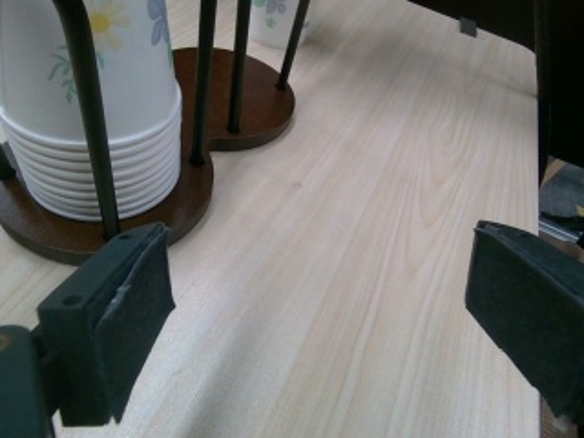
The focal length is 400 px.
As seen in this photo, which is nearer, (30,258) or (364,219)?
(30,258)

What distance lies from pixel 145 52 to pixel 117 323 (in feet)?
0.345

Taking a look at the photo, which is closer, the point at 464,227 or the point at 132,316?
the point at 132,316

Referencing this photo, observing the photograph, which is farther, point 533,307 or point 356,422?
point 356,422

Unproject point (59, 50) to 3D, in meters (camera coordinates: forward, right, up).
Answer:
(0.122, -0.073, 0.053)

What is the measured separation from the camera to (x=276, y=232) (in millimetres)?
212

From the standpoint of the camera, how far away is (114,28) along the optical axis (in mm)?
124

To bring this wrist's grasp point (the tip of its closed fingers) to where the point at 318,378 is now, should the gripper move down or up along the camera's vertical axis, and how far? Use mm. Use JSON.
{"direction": "down", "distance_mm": 59}

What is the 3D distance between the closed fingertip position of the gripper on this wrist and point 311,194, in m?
0.125

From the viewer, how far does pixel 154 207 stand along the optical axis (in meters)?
0.190

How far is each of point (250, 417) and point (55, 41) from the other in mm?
146

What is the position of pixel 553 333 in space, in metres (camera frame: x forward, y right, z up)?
(0.071, 0.047, -0.020)

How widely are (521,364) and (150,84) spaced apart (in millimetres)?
143

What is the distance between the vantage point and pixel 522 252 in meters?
0.080

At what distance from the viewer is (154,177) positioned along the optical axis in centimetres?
17.7

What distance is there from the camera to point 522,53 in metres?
0.463

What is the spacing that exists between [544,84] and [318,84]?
227 mm

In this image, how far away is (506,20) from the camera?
476 millimetres

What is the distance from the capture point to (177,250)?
0.191m

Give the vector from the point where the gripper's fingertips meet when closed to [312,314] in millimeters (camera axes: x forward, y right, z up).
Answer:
(71, 3, -37)

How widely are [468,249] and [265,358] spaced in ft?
0.459

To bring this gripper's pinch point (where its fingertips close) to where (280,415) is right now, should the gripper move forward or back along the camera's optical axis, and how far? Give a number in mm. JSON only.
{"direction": "forward", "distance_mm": 40}

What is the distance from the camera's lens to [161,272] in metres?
0.091

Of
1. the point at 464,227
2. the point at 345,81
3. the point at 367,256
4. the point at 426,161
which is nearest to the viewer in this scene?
the point at 367,256

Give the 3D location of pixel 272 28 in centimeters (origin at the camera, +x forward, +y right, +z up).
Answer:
(33.4, -1.6, 16.1)

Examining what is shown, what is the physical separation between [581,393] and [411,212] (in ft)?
0.602

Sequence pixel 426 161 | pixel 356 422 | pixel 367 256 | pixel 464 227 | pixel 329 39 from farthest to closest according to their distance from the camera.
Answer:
pixel 329 39
pixel 426 161
pixel 464 227
pixel 367 256
pixel 356 422
